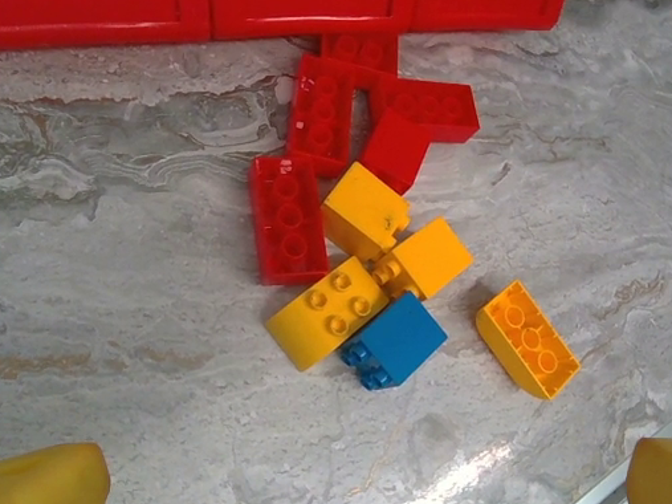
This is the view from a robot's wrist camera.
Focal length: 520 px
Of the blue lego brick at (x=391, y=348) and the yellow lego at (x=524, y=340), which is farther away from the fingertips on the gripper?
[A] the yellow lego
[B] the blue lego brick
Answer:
A
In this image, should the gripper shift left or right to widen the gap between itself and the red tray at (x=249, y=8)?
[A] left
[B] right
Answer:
B
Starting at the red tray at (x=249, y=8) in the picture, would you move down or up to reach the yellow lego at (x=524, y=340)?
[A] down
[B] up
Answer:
A
